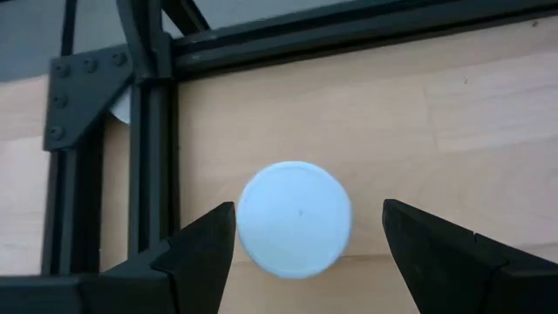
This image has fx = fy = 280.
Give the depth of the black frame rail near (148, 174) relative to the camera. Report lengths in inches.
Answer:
About 6 in from the camera.
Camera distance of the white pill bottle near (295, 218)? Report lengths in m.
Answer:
The depth is 0.09 m.
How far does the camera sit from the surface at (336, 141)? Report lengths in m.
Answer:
About 0.16 m from the camera.
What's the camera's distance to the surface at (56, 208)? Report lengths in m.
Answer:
Roughly 0.17 m.
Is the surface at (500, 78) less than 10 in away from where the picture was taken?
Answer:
Yes.
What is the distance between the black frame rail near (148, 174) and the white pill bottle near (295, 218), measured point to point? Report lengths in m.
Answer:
The distance is about 0.11 m.
